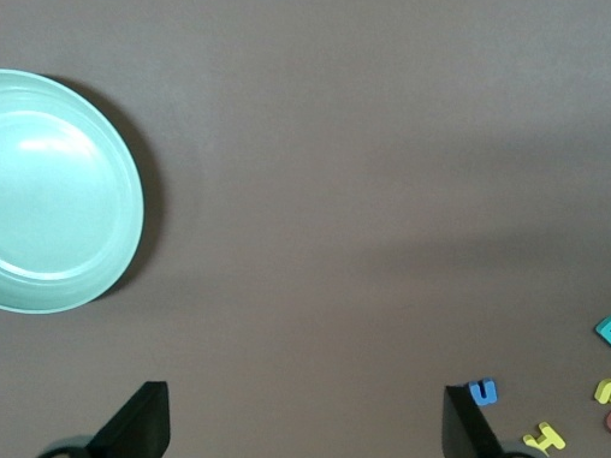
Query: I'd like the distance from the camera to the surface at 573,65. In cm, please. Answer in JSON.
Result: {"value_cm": 36.9}
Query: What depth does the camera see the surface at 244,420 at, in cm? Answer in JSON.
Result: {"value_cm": 45.6}
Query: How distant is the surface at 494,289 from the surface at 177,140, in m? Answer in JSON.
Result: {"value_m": 0.309}
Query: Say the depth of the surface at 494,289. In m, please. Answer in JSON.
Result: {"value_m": 0.415}
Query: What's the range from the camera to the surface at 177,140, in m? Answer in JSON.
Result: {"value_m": 0.398}
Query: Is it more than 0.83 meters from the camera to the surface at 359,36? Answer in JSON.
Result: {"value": false}
